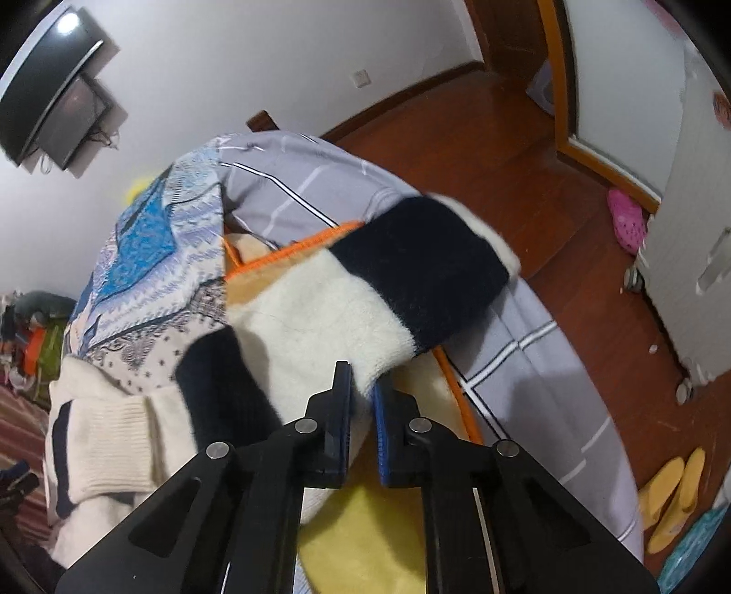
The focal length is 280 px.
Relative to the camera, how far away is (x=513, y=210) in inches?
29.25

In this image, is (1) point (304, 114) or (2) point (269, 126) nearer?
(2) point (269, 126)

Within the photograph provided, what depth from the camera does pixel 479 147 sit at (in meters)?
0.924

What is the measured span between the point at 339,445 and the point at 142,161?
1535 mm

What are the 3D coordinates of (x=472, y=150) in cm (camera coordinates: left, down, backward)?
(-45.7, -60.5, -92.9)

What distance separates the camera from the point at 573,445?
115mm

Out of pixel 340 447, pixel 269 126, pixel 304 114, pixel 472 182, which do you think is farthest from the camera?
pixel 304 114

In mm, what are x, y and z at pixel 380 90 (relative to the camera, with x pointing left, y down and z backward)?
(-131, -1208, -1259)

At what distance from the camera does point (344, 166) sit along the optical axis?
10.64 inches

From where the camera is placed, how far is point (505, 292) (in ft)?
0.576

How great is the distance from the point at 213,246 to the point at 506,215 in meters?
0.803

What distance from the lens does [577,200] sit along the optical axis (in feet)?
2.155

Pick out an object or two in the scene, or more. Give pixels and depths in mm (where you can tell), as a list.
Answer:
- grey striped sheet (539,366): 146 mm
- wooden floor (526,151): 822 mm
- pink shoe (628,224)
- white appliance (695,256)

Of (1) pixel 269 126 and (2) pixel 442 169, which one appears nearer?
(1) pixel 269 126

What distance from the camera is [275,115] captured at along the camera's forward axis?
1.143 meters

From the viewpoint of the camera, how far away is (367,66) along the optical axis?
1121 mm

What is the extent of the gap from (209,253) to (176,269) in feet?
0.208

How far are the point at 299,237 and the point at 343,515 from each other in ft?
0.748
